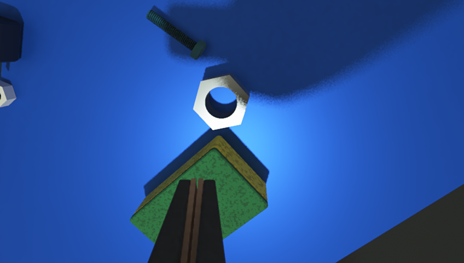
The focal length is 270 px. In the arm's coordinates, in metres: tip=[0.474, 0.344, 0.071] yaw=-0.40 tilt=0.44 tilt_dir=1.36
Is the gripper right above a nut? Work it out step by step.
Nut: pixel (210, 112)
Where the gripper would land: (228, 108)
Error right in the image ≈ -0.013 m
Error up in the image ≈ -0.001 m
Image right, in the arm's axes = (cos(yaw), sin(yaw)) = (cos(-0.40), sin(-0.40)) = (0.921, -0.389)
Image up, in the arm's axes = (-sin(yaw), cos(yaw)) = (0.389, 0.921)
Move = error right · image right + error up · image up = -0.013 · (0.921, -0.389) + (-0.001) · (0.389, 0.921) = (-0.012, 0.004) m
New position = tip + move = (0.474, 0.344) + (-0.012, 0.004) = (0.462, 0.348) m
Length of the move = √((-0.012)² + 0.004²) = 0.013 m
Lined up (within 0.02 m)? 0.013 < 0.02, so yes
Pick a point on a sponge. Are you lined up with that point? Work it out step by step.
Sponge: pixel (231, 188)
Where the gripper would land: (228, 108)
Error right in the image ≈ 0.006 m
Error up in the image ≈ -0.055 m
Image right, in the arm's axes = (cos(yaw), sin(yaw)) = (cos(-0.40), sin(-0.40)) = (0.921, -0.389)
Image up, in the arm's axes = (-sin(yaw), cos(yaw)) = (0.389, 0.921)
Move = error right · image right + error up · image up = 0.006 · (0.921, -0.389) + (-0.055) · (0.389, 0.921) = (-0.016, -0.053) m
New position = tip + move = (0.474, 0.344) + (-0.016, -0.053) = (0.458, 0.291) m
Length of the move = √((-0.016)² + (-0.053)²) = 0.055 m
Lined up (within 0.02 m)? 0.055 ≥ 0.02, so no
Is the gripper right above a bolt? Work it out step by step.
Bolt: pixel (177, 34)
Where the gripper would land: (228, 108)
Error right in the image ≈ -0.038 m
Error up in the image ≈ 0.057 m
Image right, in the arm's axes = (cos(yaw), sin(yaw)) = (cos(-0.40), sin(-0.40)) = (0.921, -0.389)
Image up, in the arm's axes = (-sin(yaw), cos(yaw)) = (0.389, 0.921)
Move = error right · image right + error up · image up = -0.038 · (0.921, -0.389) + 0.057 · (0.389, 0.921) = (-0.013, 0.067) m
New position = tip + move = (0.474, 0.344) + (-0.013, 0.067) = (0.461, 0.411) m
Length of the move = √((-0.013)² + 0.067²) = 0.068 m
Lined up (within 0.02 m)? 0.068 ≥ 0.02, so no
